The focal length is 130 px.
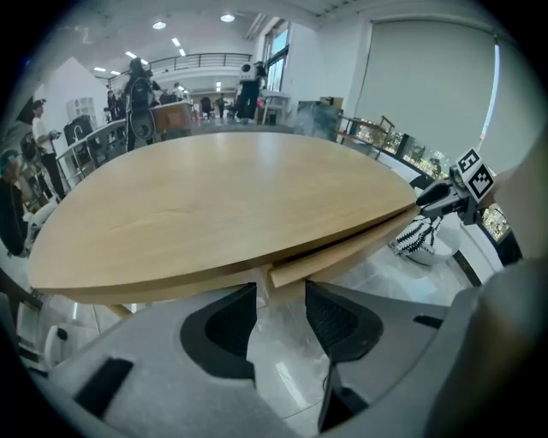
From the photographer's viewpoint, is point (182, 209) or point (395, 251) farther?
point (395, 251)

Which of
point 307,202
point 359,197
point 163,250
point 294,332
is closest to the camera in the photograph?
point 163,250

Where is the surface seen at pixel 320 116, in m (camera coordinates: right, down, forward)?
(0.571, -1.401, 1.452)

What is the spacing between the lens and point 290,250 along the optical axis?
8.8cm

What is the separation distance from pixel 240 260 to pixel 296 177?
129mm

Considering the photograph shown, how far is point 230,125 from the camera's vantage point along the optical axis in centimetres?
222.1

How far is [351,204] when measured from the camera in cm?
13.4

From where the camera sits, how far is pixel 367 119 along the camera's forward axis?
1.389 m

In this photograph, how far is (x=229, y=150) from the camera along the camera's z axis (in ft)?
0.748

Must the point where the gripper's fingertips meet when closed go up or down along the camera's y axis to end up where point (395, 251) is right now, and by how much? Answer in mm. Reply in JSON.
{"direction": "down", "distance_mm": 151}

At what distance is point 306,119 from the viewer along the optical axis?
1.591 m

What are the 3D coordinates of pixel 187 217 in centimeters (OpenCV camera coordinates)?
(-7.4, -0.1, 9.3)

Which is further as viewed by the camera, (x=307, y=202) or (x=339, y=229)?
(x=307, y=202)

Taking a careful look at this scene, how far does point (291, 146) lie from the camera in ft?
0.975

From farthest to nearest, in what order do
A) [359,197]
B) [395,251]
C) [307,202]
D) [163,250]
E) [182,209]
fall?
[395,251], [359,197], [307,202], [182,209], [163,250]

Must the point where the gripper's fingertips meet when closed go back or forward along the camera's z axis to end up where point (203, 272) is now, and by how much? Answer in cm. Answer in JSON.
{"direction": "back", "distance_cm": 2.7}

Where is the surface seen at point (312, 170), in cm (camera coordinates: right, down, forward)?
(5.1, -7.5, 19.0)

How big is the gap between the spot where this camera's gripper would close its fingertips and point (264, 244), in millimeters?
48

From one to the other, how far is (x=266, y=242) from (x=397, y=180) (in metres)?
0.373

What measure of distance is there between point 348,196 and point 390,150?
2077 millimetres

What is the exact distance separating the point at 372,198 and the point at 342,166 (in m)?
0.113

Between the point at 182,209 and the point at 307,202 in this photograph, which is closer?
the point at 182,209

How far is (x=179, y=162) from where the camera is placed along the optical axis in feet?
0.574

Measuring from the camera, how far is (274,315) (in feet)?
1.305

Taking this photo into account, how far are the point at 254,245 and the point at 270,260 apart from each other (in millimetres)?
15

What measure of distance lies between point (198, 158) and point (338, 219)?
0.761 feet

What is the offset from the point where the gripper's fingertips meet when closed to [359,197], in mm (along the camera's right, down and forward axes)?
(95, -82, 40)
